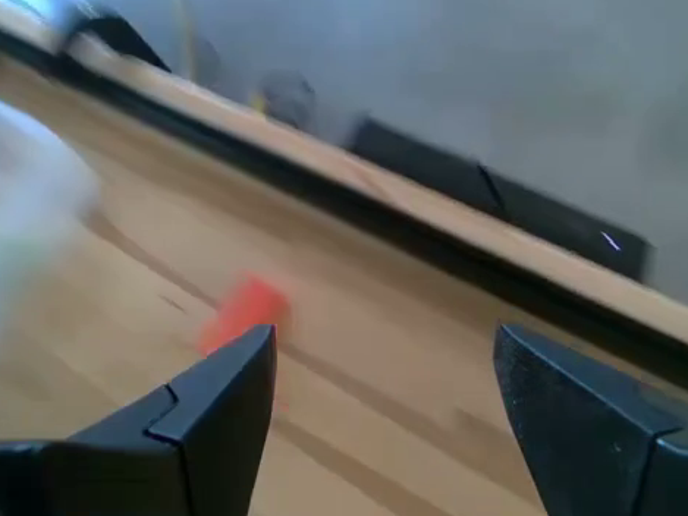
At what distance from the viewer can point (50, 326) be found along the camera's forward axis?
0.355 meters

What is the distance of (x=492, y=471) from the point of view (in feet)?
0.884

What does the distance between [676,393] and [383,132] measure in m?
0.565

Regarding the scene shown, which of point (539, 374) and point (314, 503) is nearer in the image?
point (539, 374)

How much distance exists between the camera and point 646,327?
0.264 meters

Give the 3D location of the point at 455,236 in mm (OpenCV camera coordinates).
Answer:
(70, -13, 299)

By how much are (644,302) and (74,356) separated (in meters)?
0.379

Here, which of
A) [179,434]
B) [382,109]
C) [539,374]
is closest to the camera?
[179,434]

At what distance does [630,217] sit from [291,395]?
1.098 m

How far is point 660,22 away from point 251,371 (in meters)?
1.591

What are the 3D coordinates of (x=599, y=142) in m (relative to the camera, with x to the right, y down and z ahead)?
(0.641, -0.289, 1.192)

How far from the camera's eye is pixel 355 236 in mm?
327

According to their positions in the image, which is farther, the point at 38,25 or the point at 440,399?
the point at 38,25

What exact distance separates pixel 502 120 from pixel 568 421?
51.47 inches

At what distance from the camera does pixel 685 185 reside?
3.670 ft

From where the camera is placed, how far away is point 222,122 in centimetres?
36.0

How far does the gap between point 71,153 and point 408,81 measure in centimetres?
116.4

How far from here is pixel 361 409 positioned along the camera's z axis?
294 mm

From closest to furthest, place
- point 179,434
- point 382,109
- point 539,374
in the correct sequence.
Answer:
1. point 179,434
2. point 539,374
3. point 382,109

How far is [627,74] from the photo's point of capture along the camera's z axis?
123.3cm

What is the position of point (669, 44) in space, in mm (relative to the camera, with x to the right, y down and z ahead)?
(850, -557, 1234)

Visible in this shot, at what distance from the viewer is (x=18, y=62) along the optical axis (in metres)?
0.440

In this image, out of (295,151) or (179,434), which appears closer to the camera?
(179,434)
